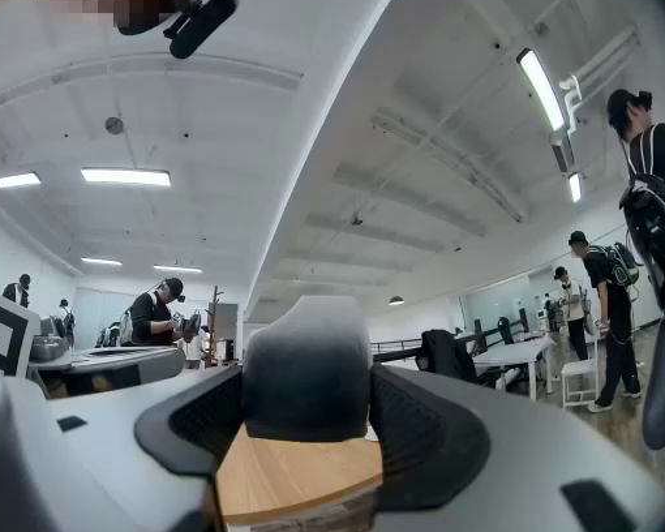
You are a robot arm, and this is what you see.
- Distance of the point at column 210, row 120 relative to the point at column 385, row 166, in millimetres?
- 2558 mm.
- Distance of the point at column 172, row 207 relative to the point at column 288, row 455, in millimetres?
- 4425 mm.
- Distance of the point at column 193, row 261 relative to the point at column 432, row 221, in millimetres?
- 6781 mm.
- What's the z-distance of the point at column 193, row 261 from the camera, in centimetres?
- 522.2 cm.
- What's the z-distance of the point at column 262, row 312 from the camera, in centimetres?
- 745.9 cm.
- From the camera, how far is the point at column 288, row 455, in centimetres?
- 50.1 cm.
